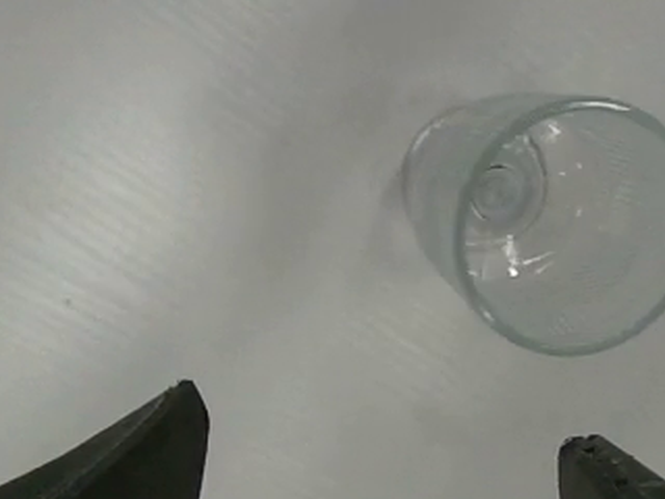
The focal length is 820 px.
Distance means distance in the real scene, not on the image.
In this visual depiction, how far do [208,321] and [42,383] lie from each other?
68 mm

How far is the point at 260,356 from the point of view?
1.067ft

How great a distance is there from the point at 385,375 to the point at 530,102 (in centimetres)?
12.1

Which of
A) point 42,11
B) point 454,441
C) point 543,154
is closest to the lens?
point 42,11

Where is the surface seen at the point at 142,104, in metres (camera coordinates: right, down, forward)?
(-0.066, -0.050, 0.303)

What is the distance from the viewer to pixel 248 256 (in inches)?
12.47

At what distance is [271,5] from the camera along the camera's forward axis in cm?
29.9

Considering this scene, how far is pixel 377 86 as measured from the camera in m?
0.31

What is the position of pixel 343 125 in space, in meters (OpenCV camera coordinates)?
(0.005, -0.045, 0.309)

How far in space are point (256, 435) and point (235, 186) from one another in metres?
0.10

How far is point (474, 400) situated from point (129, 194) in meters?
0.16

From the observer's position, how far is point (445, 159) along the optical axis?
0.991 feet

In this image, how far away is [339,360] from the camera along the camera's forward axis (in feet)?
1.08

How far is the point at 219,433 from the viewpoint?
1.085 feet

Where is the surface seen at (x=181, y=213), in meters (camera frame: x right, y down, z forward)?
(-0.055, -0.013, 0.311)

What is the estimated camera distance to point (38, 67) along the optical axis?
298mm

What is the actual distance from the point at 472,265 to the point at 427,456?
0.280 ft

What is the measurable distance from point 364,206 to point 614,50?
0.11 m

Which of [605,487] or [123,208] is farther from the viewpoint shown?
[123,208]

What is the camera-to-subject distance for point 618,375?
0.34 meters

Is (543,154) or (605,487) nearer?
(605,487)

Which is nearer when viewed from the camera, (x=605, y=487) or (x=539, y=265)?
(x=605, y=487)

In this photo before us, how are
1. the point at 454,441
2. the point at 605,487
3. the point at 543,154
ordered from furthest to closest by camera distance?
the point at 454,441, the point at 543,154, the point at 605,487
